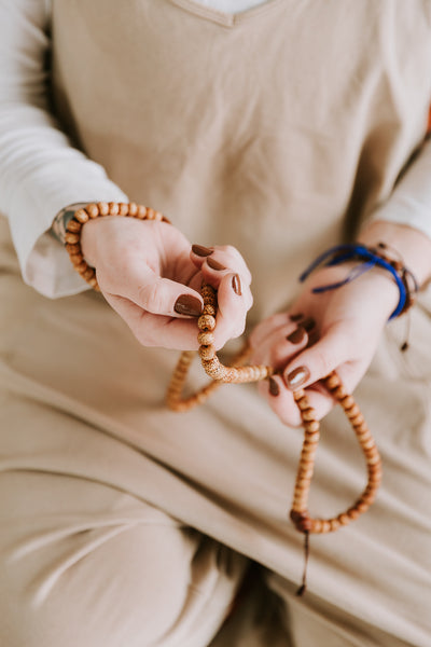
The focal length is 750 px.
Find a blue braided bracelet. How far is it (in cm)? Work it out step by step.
Position in the image: (364, 266)
Edge pixels: (318, 256), (417, 286)
Apparent size = √((417 − 318)² + (286 − 256)²) = 103 px
Physical size ≈ 6.8 cm
Depth = focal length × physical size ÷ apparent size = 750 × 6.8 ÷ 103 = 49.5 cm
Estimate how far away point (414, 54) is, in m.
0.467
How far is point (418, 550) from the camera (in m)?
0.442
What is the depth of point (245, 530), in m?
0.461
